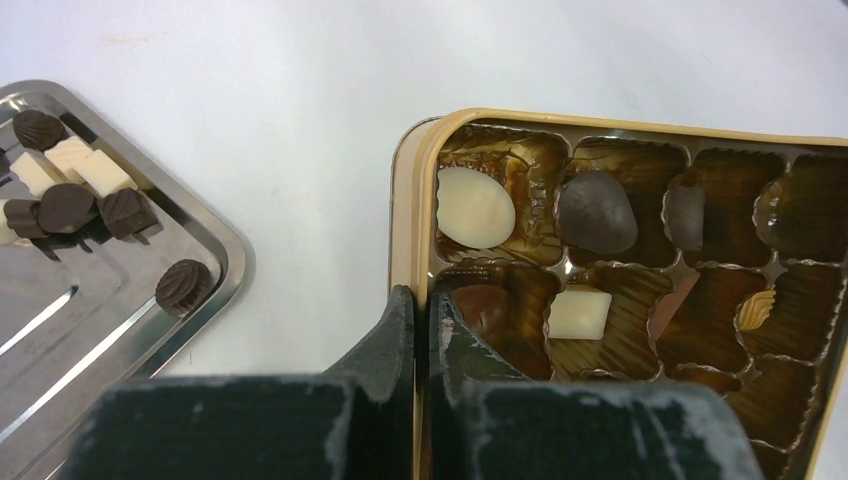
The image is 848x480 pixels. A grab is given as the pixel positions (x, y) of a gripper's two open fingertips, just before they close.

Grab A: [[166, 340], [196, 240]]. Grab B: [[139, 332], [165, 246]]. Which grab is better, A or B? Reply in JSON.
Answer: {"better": "A", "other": "slips"}

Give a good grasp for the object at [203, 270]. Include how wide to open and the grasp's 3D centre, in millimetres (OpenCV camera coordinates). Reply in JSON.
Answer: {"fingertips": [[167, 261], [203, 318]], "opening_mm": 49, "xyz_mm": [-156, 30, 272]}

